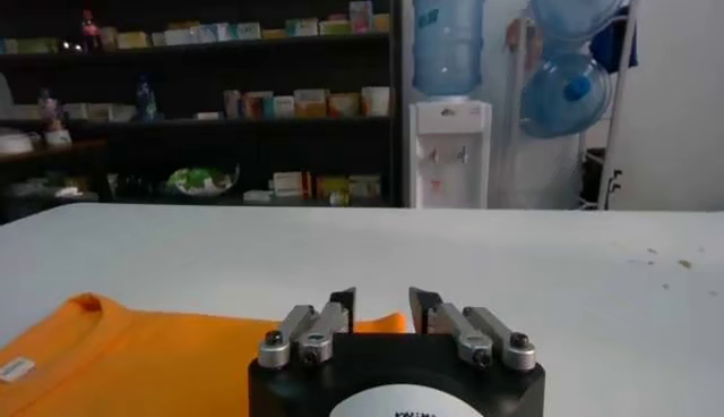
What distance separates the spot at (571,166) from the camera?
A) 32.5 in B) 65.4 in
B
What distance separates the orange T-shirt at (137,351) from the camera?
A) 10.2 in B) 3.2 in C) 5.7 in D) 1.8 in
A
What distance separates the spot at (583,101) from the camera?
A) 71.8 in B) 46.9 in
B
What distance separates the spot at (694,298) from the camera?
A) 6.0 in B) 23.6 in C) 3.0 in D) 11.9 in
D
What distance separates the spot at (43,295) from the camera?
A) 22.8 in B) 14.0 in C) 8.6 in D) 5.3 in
B
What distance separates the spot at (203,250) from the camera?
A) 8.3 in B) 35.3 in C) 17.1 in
C
